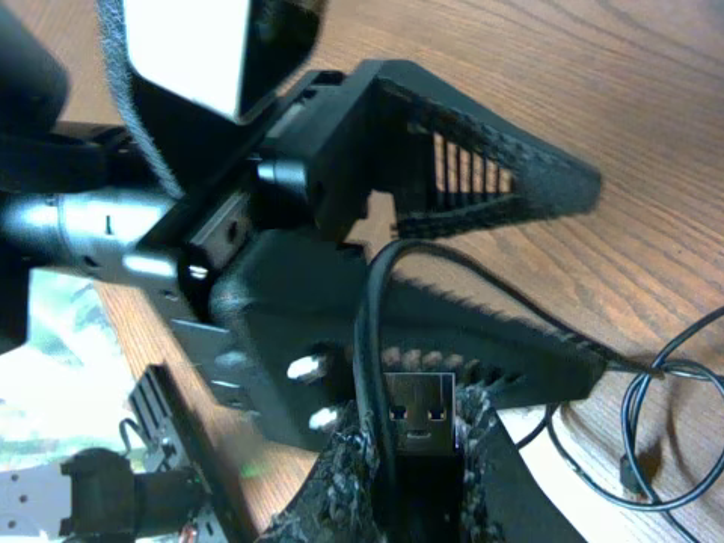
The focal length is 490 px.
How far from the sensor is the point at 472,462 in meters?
0.066

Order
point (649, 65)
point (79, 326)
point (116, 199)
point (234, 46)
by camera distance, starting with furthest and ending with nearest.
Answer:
point (79, 326)
point (649, 65)
point (116, 199)
point (234, 46)

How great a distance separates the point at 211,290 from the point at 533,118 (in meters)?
0.391

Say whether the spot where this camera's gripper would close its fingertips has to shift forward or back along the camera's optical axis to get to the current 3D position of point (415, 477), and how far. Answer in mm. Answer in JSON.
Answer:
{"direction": "back", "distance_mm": 29}

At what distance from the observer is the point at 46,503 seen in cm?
42.8

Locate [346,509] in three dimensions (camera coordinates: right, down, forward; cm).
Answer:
(-0.2, 2.8, 5.8)

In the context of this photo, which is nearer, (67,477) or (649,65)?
(649,65)

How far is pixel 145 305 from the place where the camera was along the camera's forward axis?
0.774 metres

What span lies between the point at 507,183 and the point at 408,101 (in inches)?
1.70

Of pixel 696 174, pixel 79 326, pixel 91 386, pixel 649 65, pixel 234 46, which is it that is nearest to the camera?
pixel 234 46

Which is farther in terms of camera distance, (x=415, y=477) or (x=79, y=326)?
(x=79, y=326)

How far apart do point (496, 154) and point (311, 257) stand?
8.1 centimetres

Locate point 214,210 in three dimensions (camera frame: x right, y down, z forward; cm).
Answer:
(-3.5, -1.5, 12.0)

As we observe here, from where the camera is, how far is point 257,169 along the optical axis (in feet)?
0.433

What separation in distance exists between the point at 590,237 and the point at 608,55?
0.163m

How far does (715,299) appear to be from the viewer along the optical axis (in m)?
0.303

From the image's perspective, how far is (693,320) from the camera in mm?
309

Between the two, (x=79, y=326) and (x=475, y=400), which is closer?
(x=475, y=400)

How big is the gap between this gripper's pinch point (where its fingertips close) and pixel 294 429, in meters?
0.038

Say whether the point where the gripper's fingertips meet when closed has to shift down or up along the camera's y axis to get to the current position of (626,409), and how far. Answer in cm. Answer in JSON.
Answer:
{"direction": "down", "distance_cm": 6.0}

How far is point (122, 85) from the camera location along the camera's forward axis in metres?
0.105

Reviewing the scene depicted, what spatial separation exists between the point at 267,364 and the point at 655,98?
1.271 feet

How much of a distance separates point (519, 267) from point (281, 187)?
309mm

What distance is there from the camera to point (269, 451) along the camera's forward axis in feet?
1.734

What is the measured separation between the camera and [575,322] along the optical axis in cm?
35.8

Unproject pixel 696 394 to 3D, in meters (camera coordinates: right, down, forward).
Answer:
(0.216, 0.079, 0.297)

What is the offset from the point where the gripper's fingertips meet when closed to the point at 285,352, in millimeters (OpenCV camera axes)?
(-24, -17, 10)
